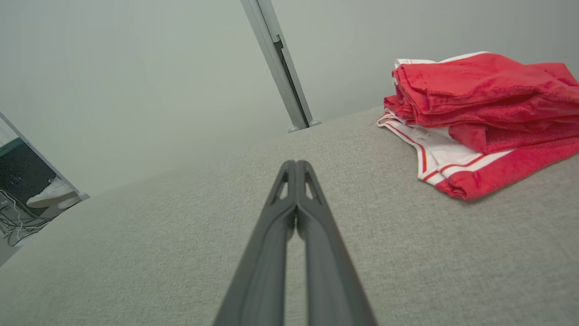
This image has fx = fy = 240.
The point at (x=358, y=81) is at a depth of 66 cm.
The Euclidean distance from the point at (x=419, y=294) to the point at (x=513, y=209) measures 10 cm.
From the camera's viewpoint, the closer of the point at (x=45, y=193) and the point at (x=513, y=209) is the point at (x=513, y=209).
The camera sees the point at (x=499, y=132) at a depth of 22 cm.
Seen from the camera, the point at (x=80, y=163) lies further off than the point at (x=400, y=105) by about 64 cm.
